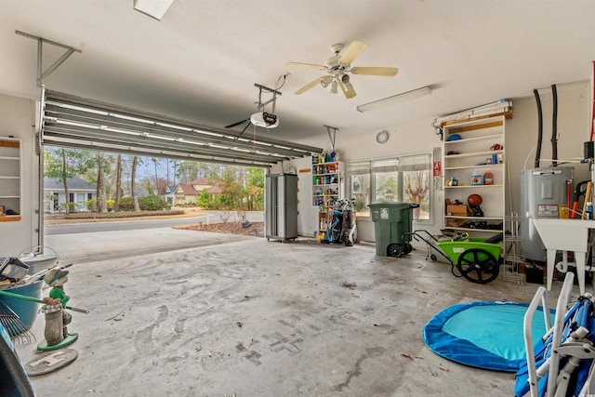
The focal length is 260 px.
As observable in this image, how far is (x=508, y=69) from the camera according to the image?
397 centimetres

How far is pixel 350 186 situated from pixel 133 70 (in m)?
6.06

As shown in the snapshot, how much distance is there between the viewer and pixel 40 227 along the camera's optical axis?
4.94m

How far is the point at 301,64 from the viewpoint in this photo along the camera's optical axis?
10.4 ft

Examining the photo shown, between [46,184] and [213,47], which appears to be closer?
[213,47]

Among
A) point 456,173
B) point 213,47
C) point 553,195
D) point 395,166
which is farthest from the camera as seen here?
point 395,166

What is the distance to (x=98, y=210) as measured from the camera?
17.0m

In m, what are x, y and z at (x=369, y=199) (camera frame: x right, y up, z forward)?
(2.09, -0.03, 7.67)

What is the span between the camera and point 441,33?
3.12 m

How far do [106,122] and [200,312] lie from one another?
3.61 meters

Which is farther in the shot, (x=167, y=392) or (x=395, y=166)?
(x=395, y=166)

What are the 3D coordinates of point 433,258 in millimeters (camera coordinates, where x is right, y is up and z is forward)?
(2844, -1242, 5527)

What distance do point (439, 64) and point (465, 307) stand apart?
3309 mm

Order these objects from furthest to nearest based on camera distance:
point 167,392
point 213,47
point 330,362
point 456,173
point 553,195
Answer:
point 456,173
point 553,195
point 213,47
point 330,362
point 167,392

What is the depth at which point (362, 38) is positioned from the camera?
10.6 feet

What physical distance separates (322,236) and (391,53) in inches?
209

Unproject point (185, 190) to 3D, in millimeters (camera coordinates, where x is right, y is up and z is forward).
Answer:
(-11195, 836, 26453)

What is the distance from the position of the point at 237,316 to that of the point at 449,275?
353 cm

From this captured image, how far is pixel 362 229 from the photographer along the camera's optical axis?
25.7 feet

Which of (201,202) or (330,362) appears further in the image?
(201,202)

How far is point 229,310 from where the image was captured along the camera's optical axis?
308 centimetres

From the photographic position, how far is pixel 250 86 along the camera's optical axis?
15.1 feet

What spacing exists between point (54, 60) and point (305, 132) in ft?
18.7
